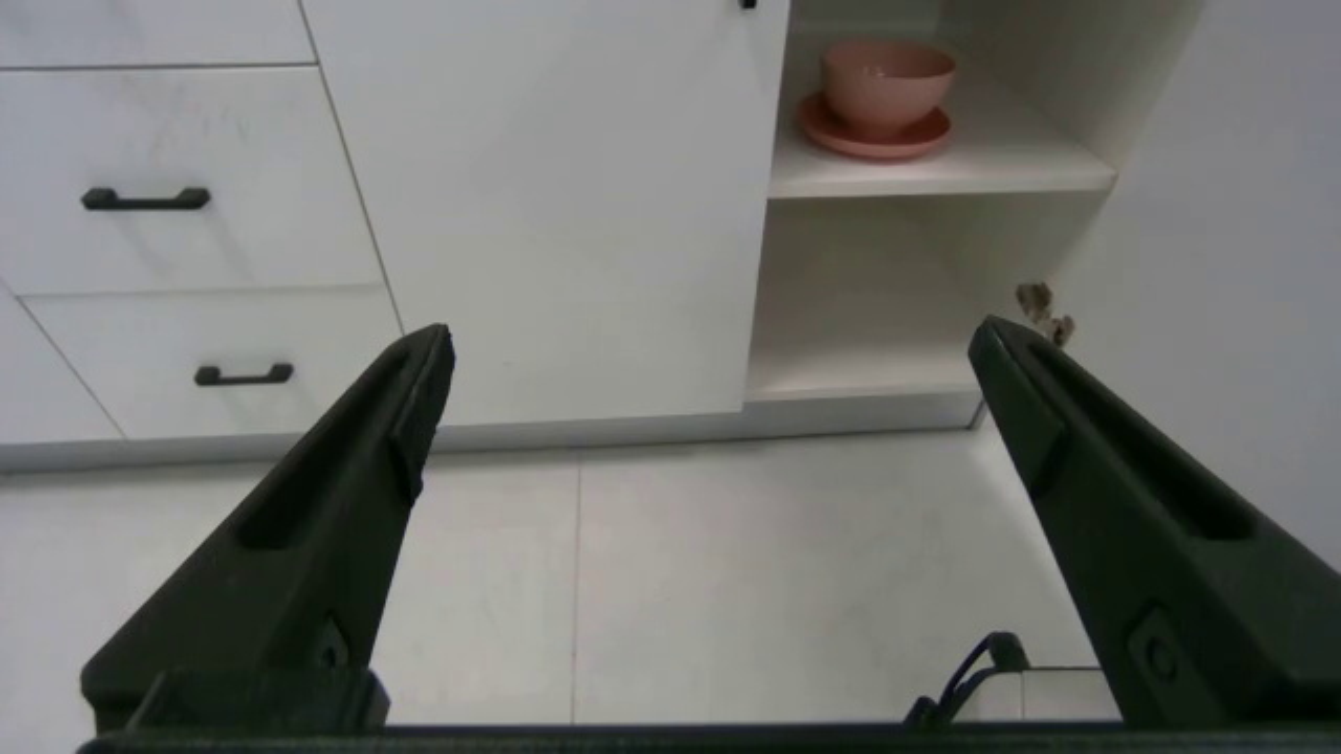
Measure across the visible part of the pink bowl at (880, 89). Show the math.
Actual size ≈ 13.0 cm
Edges: (824, 89), (948, 89)
Size in the image = 948 - 824 = 124 px
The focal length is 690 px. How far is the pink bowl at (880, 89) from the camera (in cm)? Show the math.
Depth = focal length × actual size / size in the image = 690 × 13.0 / 124 = 72.3 cm
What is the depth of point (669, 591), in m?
0.819
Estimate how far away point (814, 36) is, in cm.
105.1
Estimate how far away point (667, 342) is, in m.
0.788
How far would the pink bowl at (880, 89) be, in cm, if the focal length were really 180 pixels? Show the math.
Depth = focal length × actual size / size in the image = 180 × 13.0 / 124 = 18.9 cm
